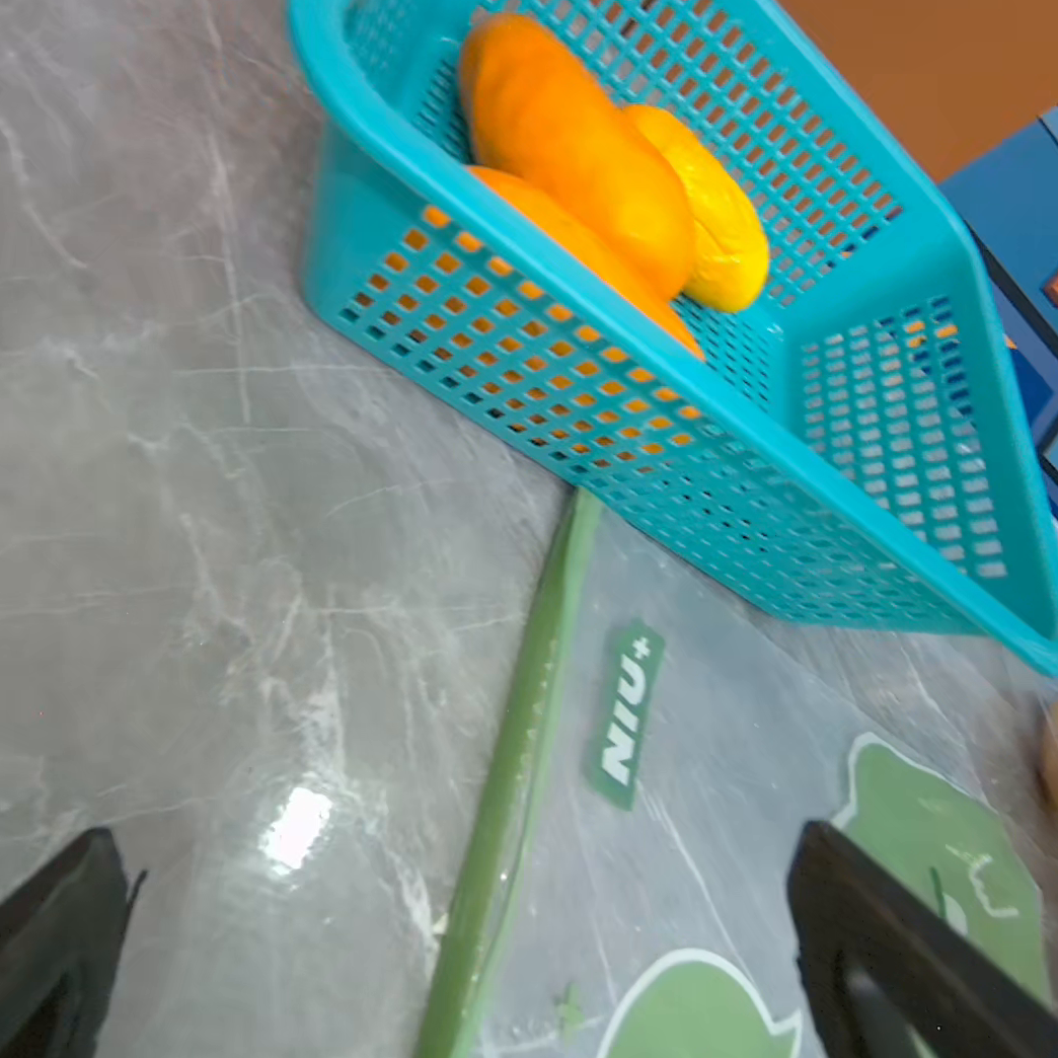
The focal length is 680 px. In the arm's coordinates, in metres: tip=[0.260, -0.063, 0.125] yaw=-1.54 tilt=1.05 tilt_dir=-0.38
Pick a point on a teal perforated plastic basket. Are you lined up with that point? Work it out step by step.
Teal perforated plastic basket: at (858, 367)
Spot straight below the gripper: (219, 846)
Offset right in the picture ≈ 0.317 m
Offset up in the picture ≈ 0.229 m
Picture right, in the arm's axes = (cos(yaw), sin(yaw)) = (cos(-1.54), sin(-1.54)) = (0.031, -1.000)
Picture up, in the arm's axes = (-sin(yaw), cos(yaw)) = (1.000, 0.031)
Move = offset right · picture right + offset up · picture up = 0.317 · (0.031, -1.000) + 0.229 · (1.000, 0.031) = (0.239, -0.310) m
Goal = tip + move = (0.260, -0.063) + (0.239, -0.310) = (0.499, -0.373) m
Length of the move = √(0.239² + (-0.310)²) = 0.391 m
Lined up (within 0.02 m)? 0.391 ≥ 0.02, so no
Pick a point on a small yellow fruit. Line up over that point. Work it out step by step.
Small yellow fruit: at (730, 240)
Spot straight below the gripper: (219, 846)
Offset right in the picture ≈ 0.205 m
Offset up in the picture ≈ 0.260 m
Picture right, in the arm's axes = (cos(yaw), sin(yaw)) = (cos(-1.54), sin(-1.54)) = (0.031, -1.000)
Picture up, in the arm's axes = (-sin(yaw), cos(yaw)) = (1.000, 0.031)
Move = offset right · picture right + offset up · picture up = 0.205 · (0.031, -1.000) + 0.260 · (1.000, 0.031) = (0.266, -0.197) m
Goal = tip + move = (0.260, -0.063) + (0.266, -0.197) = (0.526, -0.260) m
Length of the move = √(0.266² + (-0.197)²) = 0.331 m
Lined up already (within 0.02 m)? 0.331 ≥ 0.02, so no
